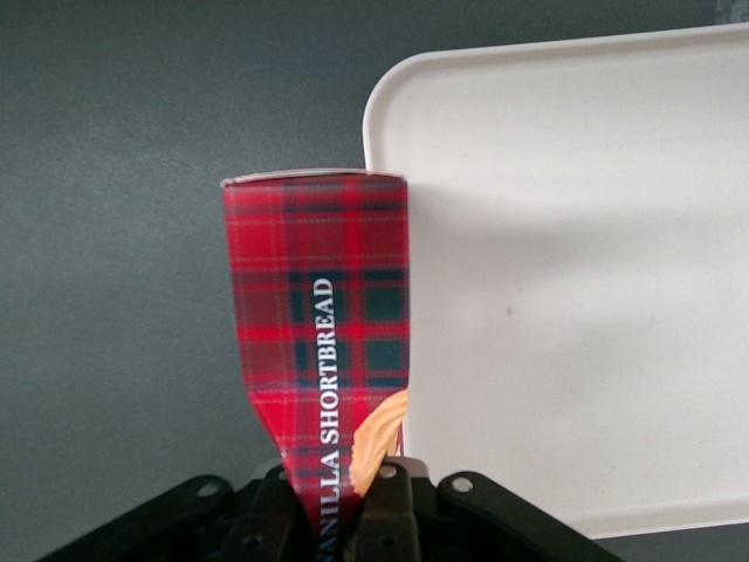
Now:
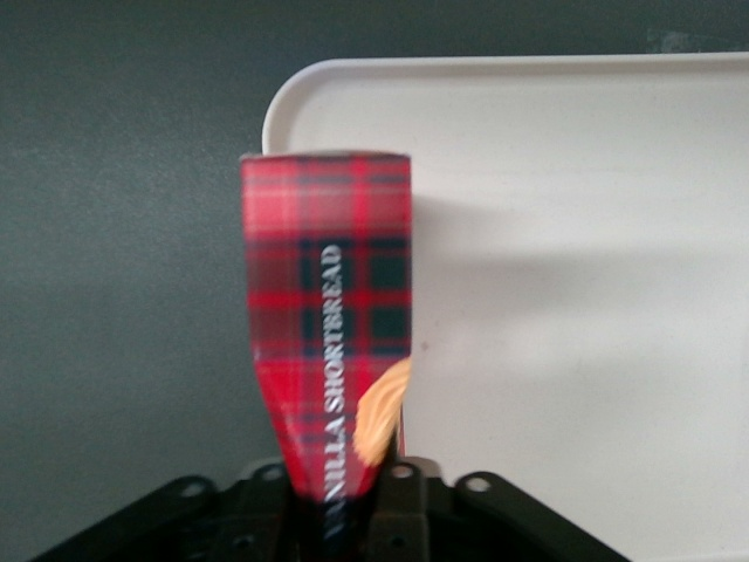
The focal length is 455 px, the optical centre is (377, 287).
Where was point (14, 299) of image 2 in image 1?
[149, 285]
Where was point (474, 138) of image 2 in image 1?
[551, 117]
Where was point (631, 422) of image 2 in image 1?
[698, 371]
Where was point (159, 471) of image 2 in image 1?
hidden
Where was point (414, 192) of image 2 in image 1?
[497, 171]
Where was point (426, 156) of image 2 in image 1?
[507, 136]
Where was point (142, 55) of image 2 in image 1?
[249, 60]
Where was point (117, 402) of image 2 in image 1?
[240, 371]
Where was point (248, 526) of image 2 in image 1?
on the gripper
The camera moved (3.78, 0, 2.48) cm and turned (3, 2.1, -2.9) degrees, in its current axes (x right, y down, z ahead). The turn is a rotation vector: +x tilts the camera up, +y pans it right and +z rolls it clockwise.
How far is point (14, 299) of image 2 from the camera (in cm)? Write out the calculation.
Same point in image 1: (149, 285)
Lens distortion: small
With the camera's turn undone = (149, 285) rotated by (-3, -2.1, 2.9) degrees = (127, 297)
Disparity in x = 127 - 14 = 113 px
Pixels from centre = 127 - 377 = -250 px
Depth = (focal length · move right - pixels from centre · move ahead) / disparity = (455 · 3.78 - (-250) · 2.48) / 113 = (1719.9 - (-620)) / 113 = 2339.9 / 113 = 20.7 cm
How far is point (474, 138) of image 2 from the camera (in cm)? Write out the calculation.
Same point in image 1: (551, 117)
Lens distortion: small
With the camera's turn undone = (551, 117) rotated by (-3, -2.1, 2.9) degrees = (537, 154)
Disparity in x = 537 - 474 = 63 px
Pixels from centre = 537 - 377 = 160 px
Depth = (focal length · move right - pixels from centre · move ahead) / disparity = (455 · 3.78 - 160 · 2.48) / 63 = (1719.9 - 396.8) / 63 = 1323.1 / 63 = 21.0 cm
